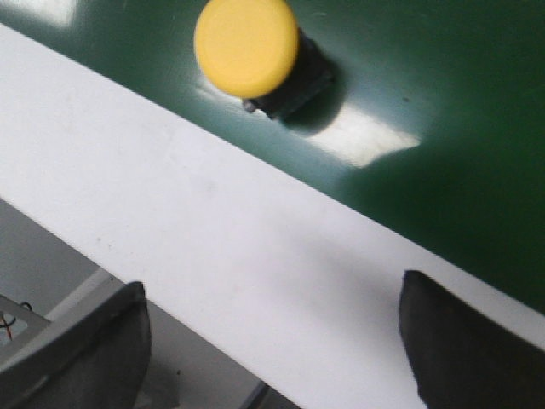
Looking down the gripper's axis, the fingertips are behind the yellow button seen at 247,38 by 42 mm.
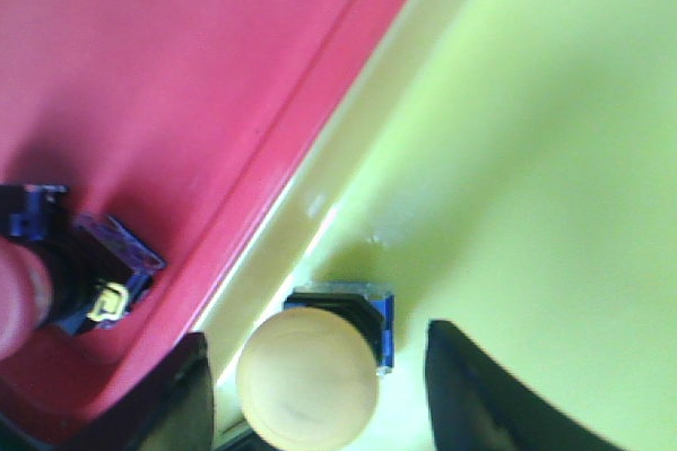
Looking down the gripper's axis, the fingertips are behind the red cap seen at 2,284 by 43 mm.
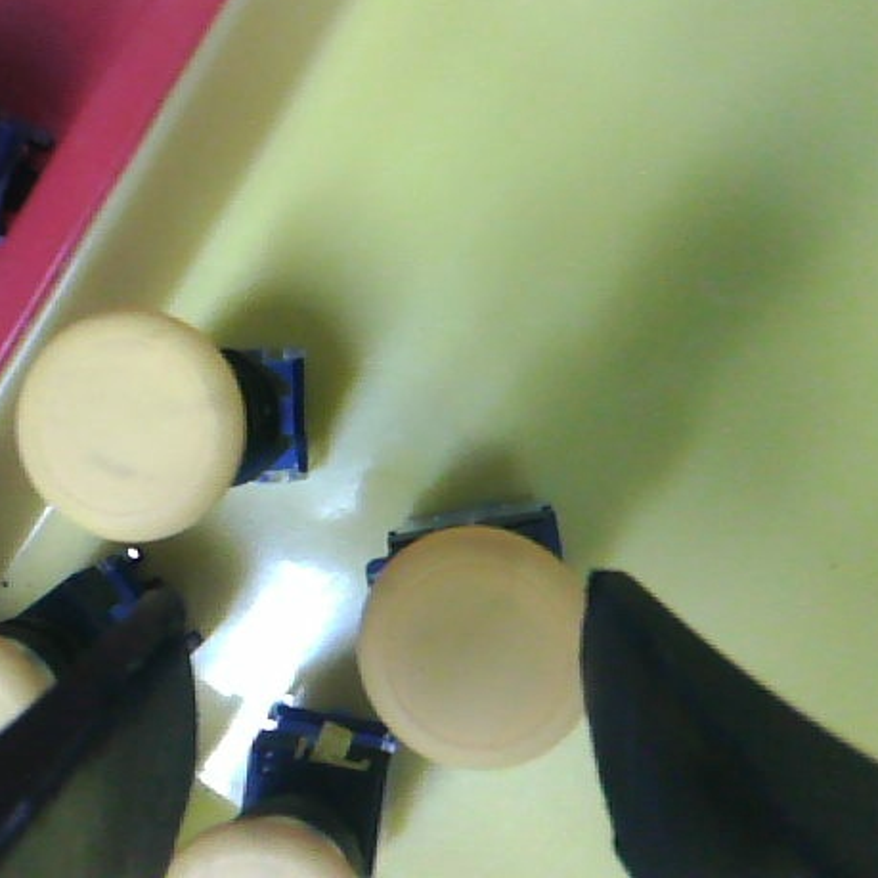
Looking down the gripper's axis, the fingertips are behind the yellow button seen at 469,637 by 32 mm.
